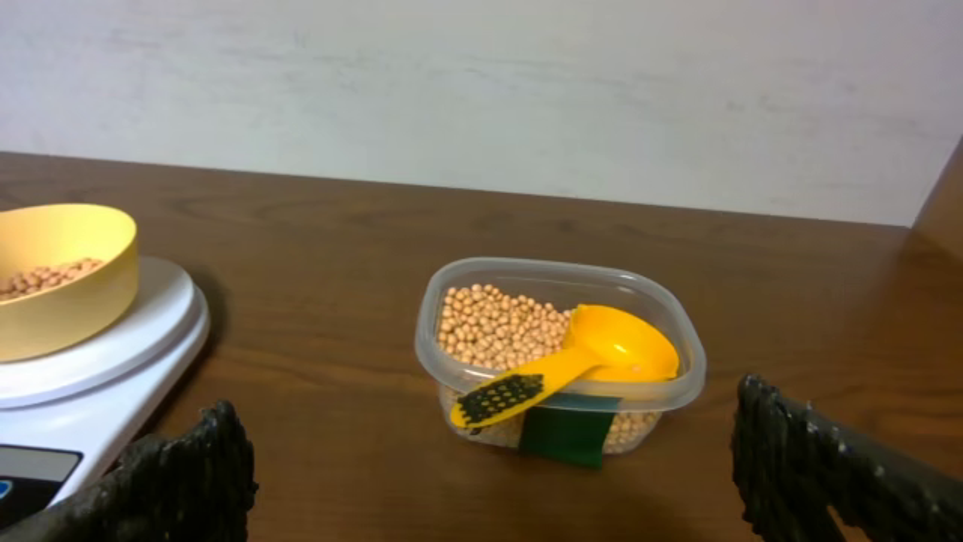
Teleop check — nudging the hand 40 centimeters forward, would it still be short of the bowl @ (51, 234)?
no
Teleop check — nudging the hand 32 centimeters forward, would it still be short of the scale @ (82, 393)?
no
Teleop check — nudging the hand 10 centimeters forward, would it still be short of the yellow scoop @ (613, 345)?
yes
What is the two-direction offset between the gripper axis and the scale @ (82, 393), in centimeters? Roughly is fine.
The in-plane displacement from the gripper axis to the scale @ (82, 393) amounts to 22 centimeters to the left and 11 centimeters down.
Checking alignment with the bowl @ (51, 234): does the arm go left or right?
Hmm, left.
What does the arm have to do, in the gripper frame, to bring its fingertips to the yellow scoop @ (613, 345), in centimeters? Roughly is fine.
The gripper should go 8 centimeters to the right, 10 centimeters down and 18 centimeters forward.
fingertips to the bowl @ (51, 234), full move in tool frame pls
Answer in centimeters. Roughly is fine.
In the end effector's own frame, reaching the bowl @ (51, 234) takes a move of 28 centimeters to the left, 4 centimeters down and 23 centimeters forward.
